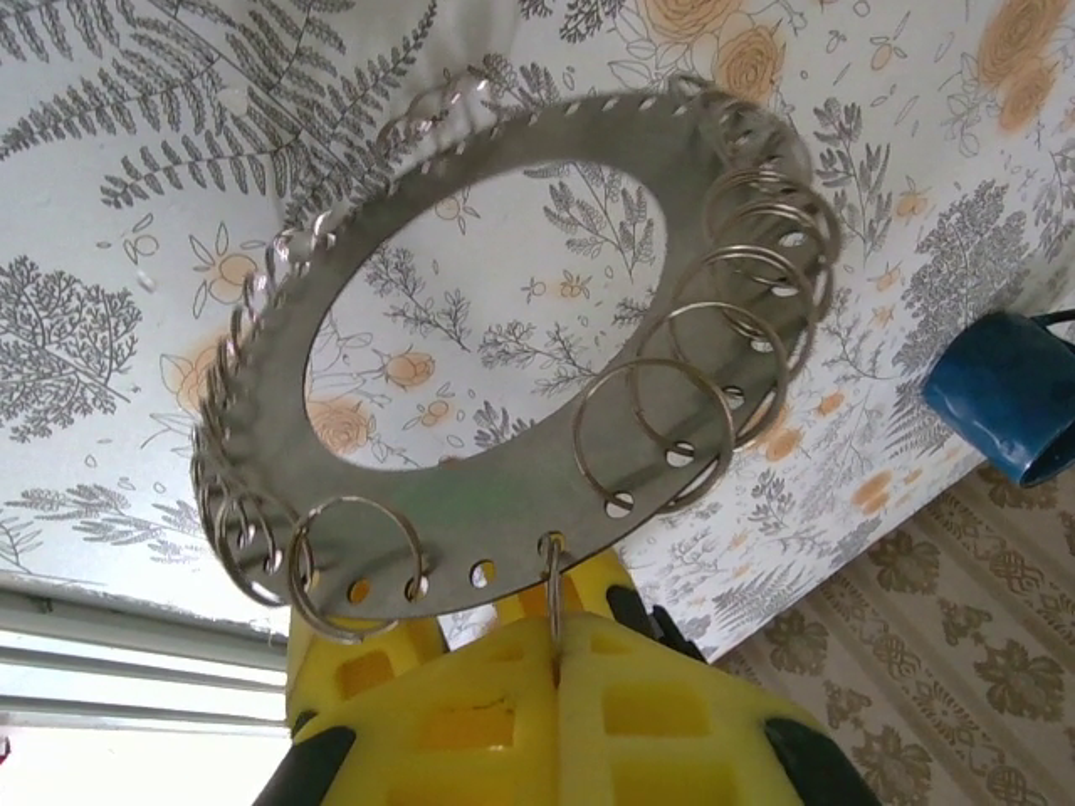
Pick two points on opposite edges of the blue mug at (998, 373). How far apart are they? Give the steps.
Physical span ≈ 10.1 cm
Edges: (998, 313), (998, 467)
Apparent span = 467 − 313 = 154 px
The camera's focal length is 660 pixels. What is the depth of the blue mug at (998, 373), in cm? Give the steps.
Depth = focal length × physical span ÷ apparent span = 660 × 10.1 ÷ 154 = 43.3 cm
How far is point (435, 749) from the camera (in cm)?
6.2
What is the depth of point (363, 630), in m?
0.107
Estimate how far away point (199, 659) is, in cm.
30.8
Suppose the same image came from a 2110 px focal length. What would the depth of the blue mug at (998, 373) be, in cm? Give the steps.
Depth = focal length × physical span ÷ apparent span = 2110 × 10.1 ÷ 154 = 138.4 cm
